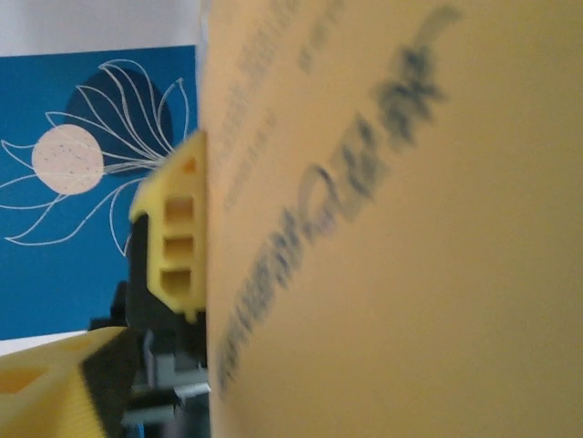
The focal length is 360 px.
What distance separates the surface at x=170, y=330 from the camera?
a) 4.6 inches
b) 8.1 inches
a
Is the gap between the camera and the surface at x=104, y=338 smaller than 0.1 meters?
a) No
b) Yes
b
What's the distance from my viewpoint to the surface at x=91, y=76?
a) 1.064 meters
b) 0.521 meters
b
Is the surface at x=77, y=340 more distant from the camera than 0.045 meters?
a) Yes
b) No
a
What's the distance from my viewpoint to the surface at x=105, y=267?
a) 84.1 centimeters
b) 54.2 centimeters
b
